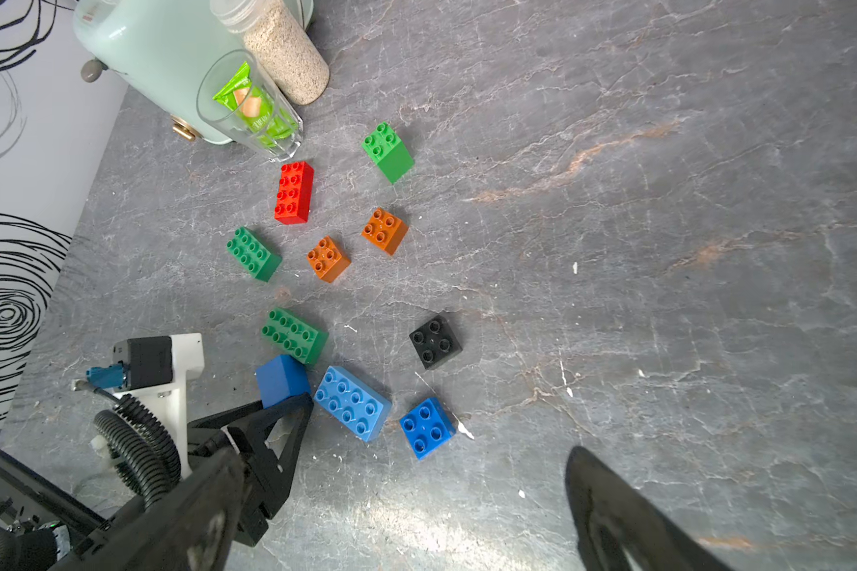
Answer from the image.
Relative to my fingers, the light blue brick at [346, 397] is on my left.
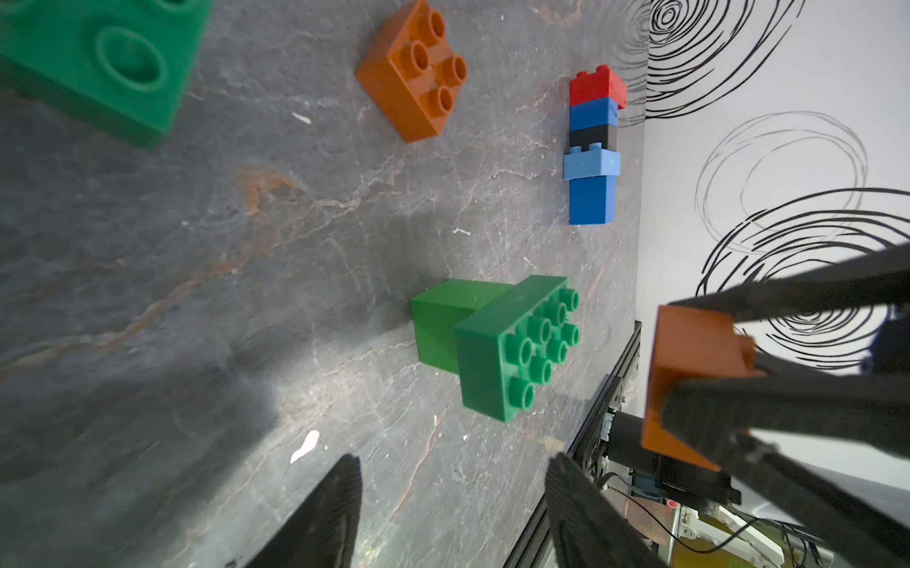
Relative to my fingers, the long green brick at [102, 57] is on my left.
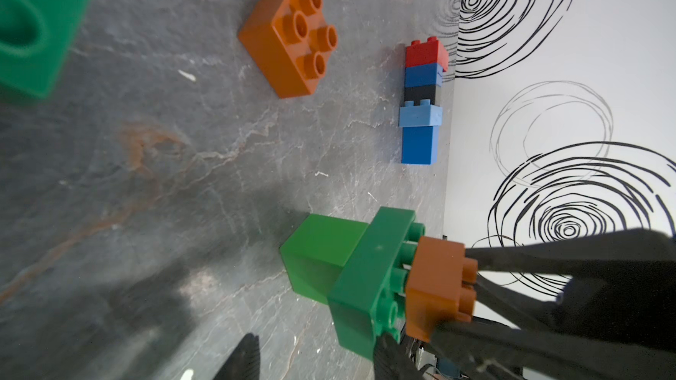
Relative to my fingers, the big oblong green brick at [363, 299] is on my right.
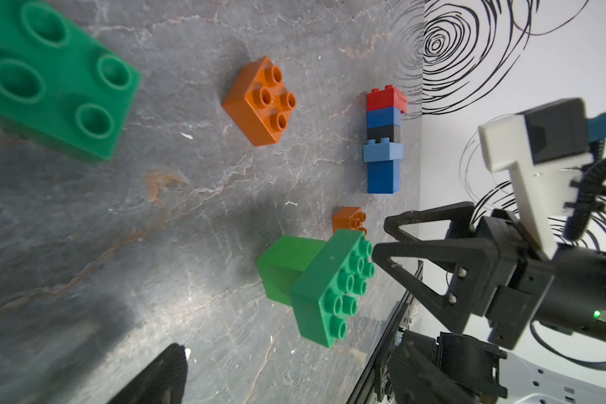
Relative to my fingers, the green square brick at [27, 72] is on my left.
